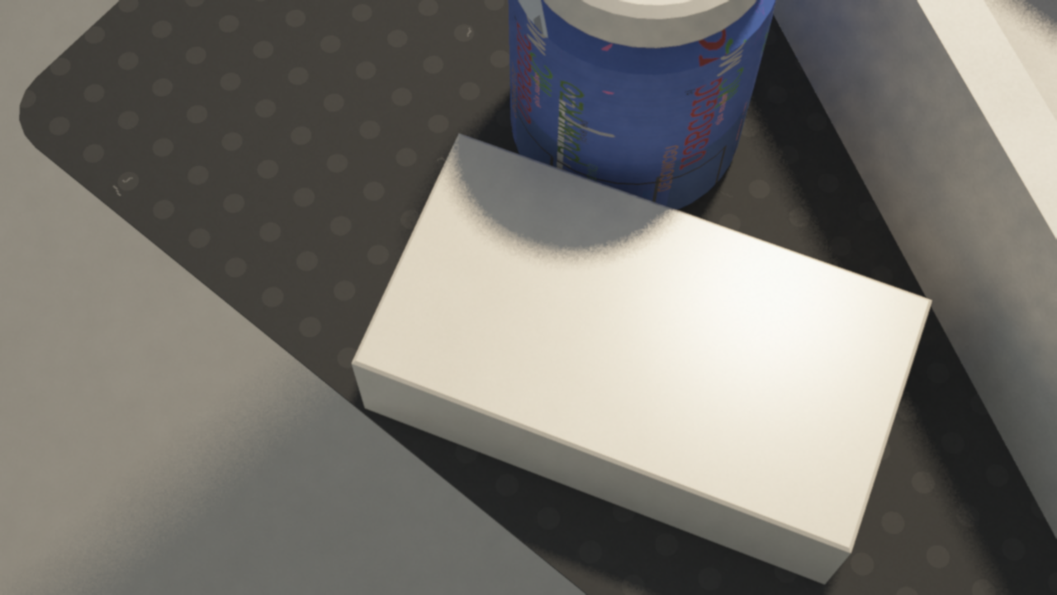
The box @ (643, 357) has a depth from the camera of 354 mm.
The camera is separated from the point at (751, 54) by 346 mm.
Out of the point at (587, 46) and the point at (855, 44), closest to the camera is the point at (587, 46).
